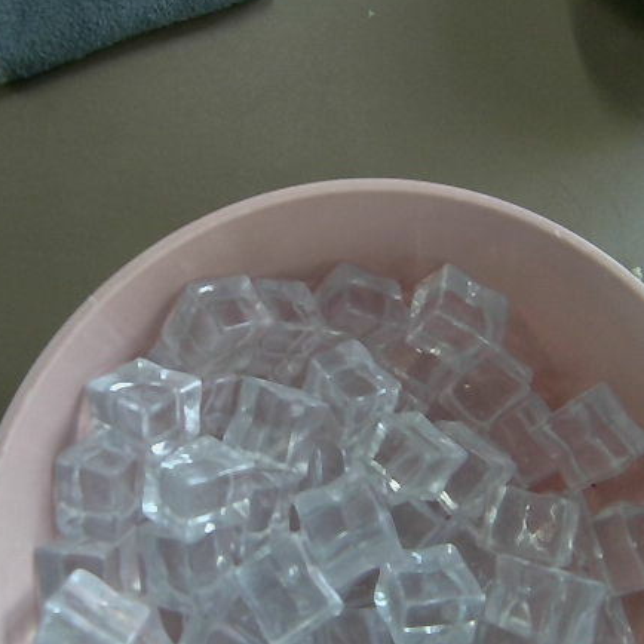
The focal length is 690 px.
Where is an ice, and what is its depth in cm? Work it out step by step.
Pixel: (428, 595)
Endpoints: (378, 609), (482, 590)
Size in pixels = √((482 - 378)² + (609 - 590)²) = 106 px
Actual size ≈ 3.0 cm
Distance from the camera = focal length · actual size / size in pixels = 690 · 3.0 / 106 = 19.5 cm
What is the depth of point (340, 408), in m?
0.210
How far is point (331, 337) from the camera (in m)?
0.217
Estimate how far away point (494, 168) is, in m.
0.293
